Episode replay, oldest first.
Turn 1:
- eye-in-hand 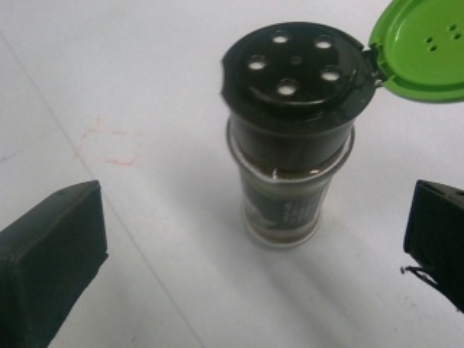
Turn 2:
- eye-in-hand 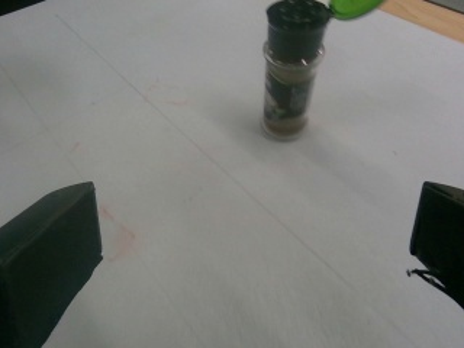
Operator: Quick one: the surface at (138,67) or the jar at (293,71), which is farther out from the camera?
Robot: the surface at (138,67)
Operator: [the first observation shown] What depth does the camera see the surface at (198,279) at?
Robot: 16.0 centimeters
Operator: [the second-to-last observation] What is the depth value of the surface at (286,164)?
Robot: 9.5 centimeters
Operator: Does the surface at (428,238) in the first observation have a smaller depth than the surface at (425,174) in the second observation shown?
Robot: yes
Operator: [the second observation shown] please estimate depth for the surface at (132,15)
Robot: 40.5 centimeters
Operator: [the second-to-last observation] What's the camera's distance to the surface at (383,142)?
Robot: 18.7 centimeters
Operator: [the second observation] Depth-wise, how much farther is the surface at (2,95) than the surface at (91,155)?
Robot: 4.8 centimeters
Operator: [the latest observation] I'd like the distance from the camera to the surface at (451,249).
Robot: 7.8 centimeters
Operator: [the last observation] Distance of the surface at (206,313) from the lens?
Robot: 19.7 centimeters
